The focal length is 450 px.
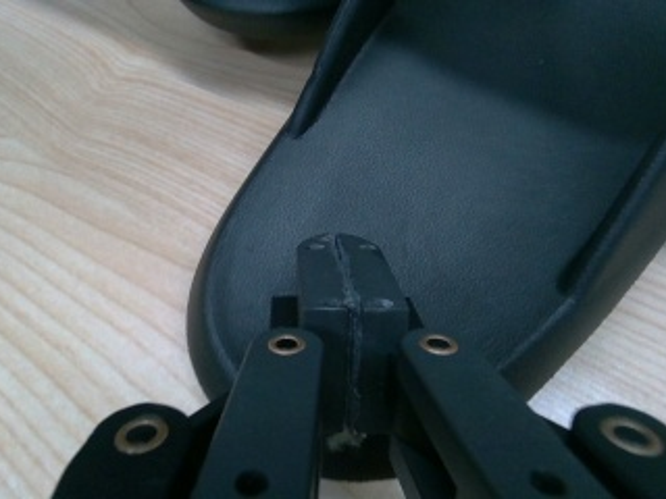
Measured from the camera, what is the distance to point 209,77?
0.182 meters

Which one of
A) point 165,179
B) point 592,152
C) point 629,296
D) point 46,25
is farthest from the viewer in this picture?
point 46,25

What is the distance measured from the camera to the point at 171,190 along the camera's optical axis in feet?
0.509

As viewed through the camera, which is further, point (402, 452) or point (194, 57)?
point (194, 57)

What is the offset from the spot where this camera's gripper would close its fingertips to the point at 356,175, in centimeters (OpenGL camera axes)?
(0.6, 2.5, -0.1)

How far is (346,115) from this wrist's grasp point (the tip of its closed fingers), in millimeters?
46

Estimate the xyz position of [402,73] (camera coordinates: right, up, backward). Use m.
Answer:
(0.019, 0.049, -0.127)

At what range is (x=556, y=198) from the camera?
9.8cm

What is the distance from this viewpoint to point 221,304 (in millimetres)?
99

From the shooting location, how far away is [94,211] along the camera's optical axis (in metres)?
0.153

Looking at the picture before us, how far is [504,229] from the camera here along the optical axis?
96 mm

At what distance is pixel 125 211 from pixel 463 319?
119mm

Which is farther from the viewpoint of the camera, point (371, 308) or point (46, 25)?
point (46, 25)

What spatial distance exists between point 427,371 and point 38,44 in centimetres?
23.5

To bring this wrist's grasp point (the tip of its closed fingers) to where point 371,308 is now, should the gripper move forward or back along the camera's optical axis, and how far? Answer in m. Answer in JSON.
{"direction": "back", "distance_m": 0.040}

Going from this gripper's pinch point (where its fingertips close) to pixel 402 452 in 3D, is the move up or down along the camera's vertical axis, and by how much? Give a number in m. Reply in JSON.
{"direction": "down", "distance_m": 0.024}

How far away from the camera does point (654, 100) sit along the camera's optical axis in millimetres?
97

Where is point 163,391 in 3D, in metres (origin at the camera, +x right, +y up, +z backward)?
(-0.047, -0.039, -0.121)

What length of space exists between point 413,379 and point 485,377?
0.010 metres

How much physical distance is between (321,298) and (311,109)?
0.230 ft

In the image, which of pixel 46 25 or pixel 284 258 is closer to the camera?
pixel 284 258

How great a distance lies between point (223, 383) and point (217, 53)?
15.0cm

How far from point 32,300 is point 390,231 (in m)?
0.116

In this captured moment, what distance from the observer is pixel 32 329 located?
0.132m

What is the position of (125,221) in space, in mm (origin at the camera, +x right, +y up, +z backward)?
(-71, 10, -150)

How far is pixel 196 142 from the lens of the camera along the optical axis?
16.5 cm

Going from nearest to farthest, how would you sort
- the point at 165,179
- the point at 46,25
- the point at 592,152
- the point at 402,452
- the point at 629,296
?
1. the point at 402,452
2. the point at 592,152
3. the point at 629,296
4. the point at 165,179
5. the point at 46,25
